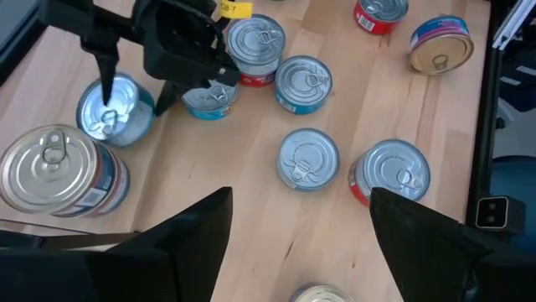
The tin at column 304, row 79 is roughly 8.4 cm across.
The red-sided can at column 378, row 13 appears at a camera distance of 45.4 cm.
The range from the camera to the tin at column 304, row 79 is 40.5 cm.
